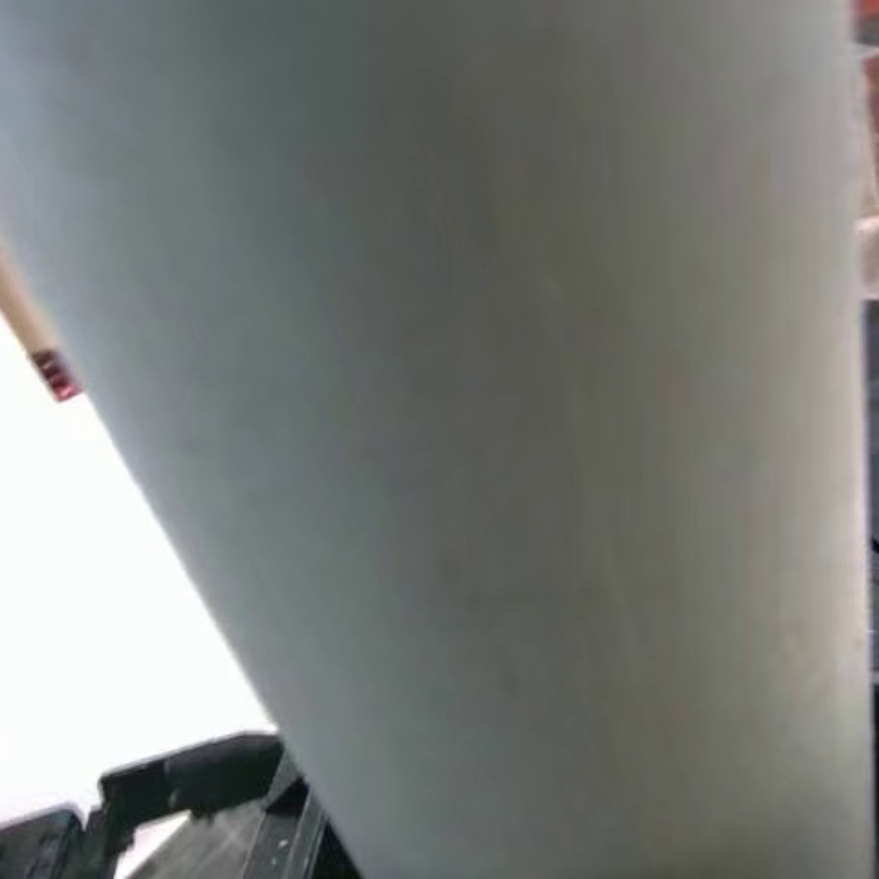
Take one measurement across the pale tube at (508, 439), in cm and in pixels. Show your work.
Actual size ≈ 5.6 cm
Opposite edges: (112, 439), (863, 439)
Size in pixels = 863 − 112 = 751 px
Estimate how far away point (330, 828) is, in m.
0.068
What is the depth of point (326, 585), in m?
0.051
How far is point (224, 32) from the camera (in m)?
0.037
